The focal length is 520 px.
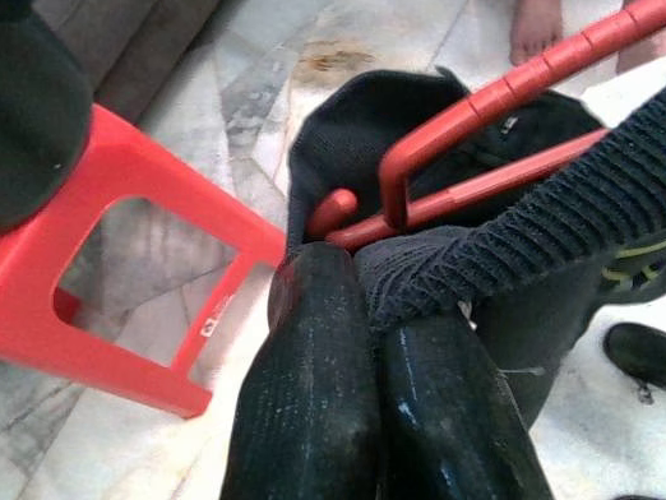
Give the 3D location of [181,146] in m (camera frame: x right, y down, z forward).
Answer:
(-0.292, -0.201, 0.974)

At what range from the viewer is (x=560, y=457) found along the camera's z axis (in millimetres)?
643

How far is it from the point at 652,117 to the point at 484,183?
0.145 feet

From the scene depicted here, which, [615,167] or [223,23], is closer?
[615,167]

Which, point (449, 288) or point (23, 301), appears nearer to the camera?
point (449, 288)

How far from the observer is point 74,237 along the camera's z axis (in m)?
0.504

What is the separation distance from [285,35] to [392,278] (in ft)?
3.405

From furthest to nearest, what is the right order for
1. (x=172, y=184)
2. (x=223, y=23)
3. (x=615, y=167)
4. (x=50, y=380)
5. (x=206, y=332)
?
1. (x=223, y=23)
2. (x=50, y=380)
3. (x=206, y=332)
4. (x=172, y=184)
5. (x=615, y=167)

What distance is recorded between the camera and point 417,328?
0.064 m

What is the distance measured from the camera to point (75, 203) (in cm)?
49.1

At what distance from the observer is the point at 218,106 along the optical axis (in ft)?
3.232

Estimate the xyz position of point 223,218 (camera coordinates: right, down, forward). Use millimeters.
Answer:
(-145, -42, 678)

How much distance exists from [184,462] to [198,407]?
85 millimetres

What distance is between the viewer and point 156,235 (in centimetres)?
91.5

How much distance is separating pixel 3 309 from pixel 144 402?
272mm

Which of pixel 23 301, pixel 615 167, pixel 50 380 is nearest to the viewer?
pixel 615 167

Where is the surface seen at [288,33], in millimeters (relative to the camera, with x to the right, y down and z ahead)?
(-88, -433, 1006)

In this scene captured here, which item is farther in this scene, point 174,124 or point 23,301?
point 174,124

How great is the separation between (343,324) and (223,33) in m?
1.110

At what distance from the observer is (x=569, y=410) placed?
658 millimetres

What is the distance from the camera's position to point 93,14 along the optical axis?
730 mm

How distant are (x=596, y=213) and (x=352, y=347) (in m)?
0.033

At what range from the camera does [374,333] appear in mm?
66
